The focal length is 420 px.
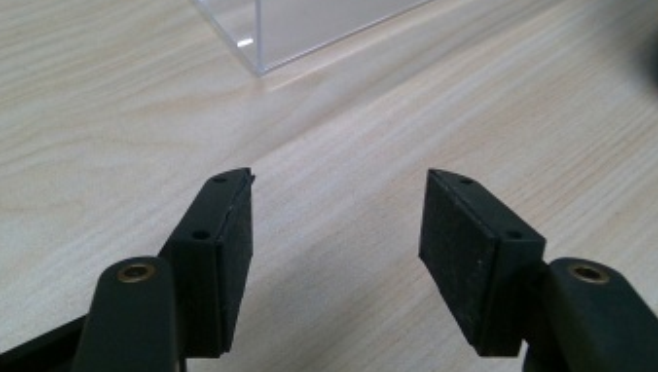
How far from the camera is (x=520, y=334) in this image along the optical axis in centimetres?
7.8

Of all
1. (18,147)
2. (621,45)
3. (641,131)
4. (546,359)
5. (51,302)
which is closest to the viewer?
(546,359)

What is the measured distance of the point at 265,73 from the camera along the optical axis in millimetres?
167

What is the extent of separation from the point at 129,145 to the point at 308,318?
0.277ft

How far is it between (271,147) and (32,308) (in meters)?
0.087

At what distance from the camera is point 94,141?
142mm

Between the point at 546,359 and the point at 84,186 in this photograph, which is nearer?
the point at 546,359

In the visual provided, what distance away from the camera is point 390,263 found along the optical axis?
0.434 feet

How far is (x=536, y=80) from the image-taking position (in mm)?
183

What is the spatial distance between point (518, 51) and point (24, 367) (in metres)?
0.203

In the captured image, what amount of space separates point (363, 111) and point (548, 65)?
8.9cm

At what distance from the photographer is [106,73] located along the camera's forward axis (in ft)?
0.517

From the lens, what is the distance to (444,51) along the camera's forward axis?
185 millimetres

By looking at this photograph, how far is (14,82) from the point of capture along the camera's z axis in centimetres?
15.1

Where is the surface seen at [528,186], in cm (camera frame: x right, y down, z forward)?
(7.1, 0.0, 15.4)

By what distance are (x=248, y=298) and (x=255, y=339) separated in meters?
0.012

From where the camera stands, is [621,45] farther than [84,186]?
Yes

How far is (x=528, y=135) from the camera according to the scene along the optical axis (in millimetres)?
167

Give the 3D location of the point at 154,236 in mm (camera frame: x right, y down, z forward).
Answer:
(-54, 16, 127)

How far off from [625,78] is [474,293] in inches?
6.42

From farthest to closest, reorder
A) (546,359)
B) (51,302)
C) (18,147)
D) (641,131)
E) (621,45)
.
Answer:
(621,45) → (641,131) → (18,147) → (51,302) → (546,359)

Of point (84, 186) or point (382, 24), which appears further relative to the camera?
point (382, 24)

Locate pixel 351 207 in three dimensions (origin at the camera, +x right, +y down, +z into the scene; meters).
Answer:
(0.007, 0.007, 0.141)
